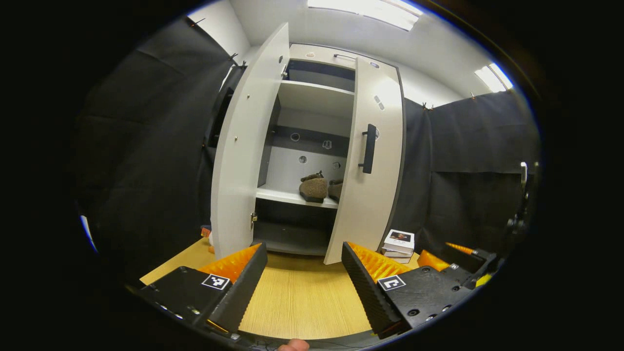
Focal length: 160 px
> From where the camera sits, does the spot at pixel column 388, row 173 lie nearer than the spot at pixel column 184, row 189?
Yes.
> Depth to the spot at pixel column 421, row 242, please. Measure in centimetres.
The spot at pixel column 421, row 242 sits about 109 centimetres away.
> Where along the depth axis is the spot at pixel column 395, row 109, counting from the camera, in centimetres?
The camera is 46 centimetres from the spot at pixel column 395, row 109.
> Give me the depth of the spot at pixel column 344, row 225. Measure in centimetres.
43 centimetres from the camera.
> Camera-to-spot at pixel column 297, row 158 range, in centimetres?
Roughly 78 centimetres.
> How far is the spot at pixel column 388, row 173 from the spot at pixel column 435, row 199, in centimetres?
Estimated: 103 centimetres.
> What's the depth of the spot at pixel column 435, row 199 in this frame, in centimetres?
It's roughly 105 centimetres from the lens.
